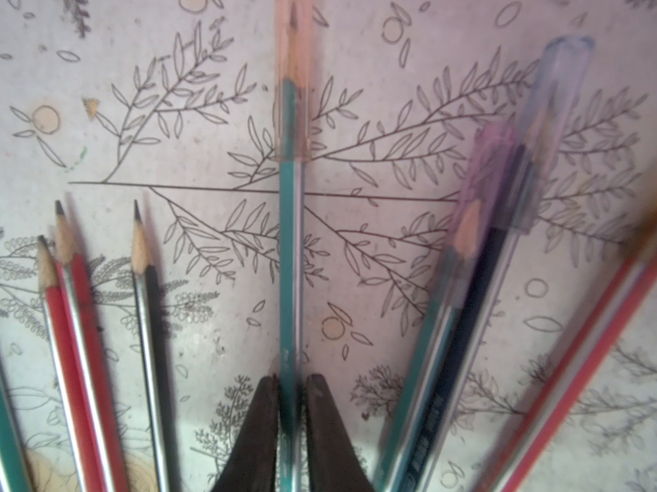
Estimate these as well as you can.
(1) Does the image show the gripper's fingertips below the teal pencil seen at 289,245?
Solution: yes
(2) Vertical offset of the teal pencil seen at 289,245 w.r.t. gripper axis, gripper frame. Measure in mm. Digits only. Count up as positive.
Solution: +44
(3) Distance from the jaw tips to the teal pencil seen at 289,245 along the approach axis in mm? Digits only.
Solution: 15
